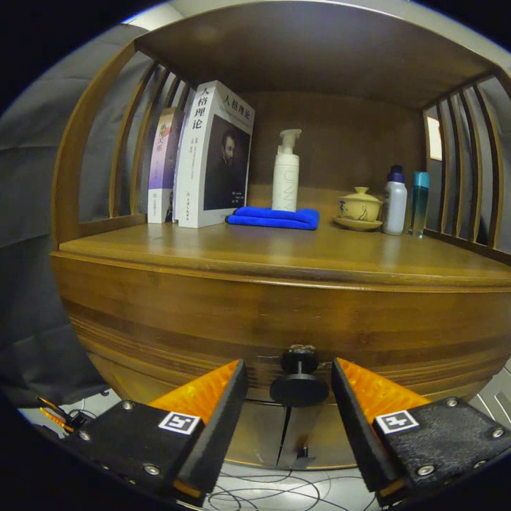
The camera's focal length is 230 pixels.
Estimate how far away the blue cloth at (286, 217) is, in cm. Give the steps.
Real span ≈ 13.3 cm
Opposite edges: (232, 213), (319, 220)
Span in pixels = √((319 - 232)² + (220 - 213)²) = 87 px
Distance = focal length × real span / span in pixels = 230 × 13.3 / 87 = 35.2 cm
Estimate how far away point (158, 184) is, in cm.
30.9
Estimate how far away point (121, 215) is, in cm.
27.3
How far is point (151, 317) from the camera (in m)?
0.159
